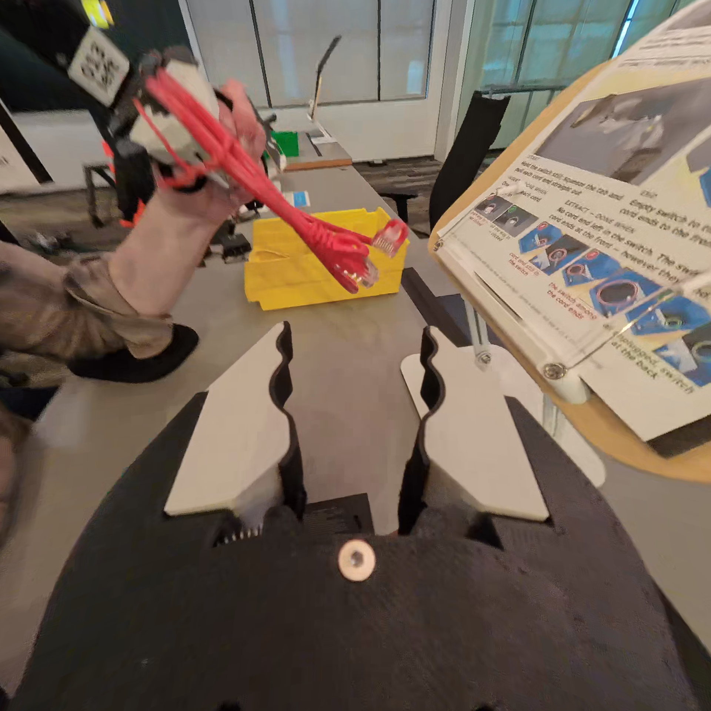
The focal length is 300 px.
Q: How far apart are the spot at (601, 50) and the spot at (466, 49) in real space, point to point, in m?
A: about 2.146 m
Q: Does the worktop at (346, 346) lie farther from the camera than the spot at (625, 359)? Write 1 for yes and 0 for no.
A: 1
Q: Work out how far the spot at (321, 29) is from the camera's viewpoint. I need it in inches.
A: about 145.1 in
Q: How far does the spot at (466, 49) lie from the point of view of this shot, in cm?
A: about 381.6 cm
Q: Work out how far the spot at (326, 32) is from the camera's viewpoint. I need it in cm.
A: about 370.7 cm
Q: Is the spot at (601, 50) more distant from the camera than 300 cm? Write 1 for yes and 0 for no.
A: 1
